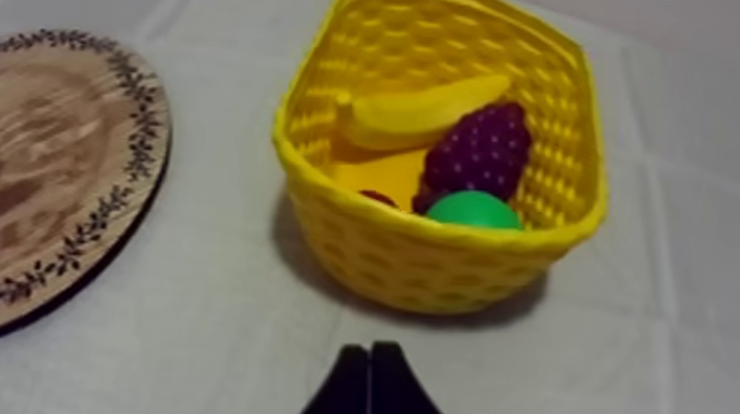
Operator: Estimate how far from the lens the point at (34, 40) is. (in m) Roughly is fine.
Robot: Close to 0.45 meters.
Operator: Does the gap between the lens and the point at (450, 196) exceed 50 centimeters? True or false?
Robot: False.
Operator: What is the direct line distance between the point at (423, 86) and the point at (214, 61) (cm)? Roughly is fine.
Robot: Looks like 18 centimeters.
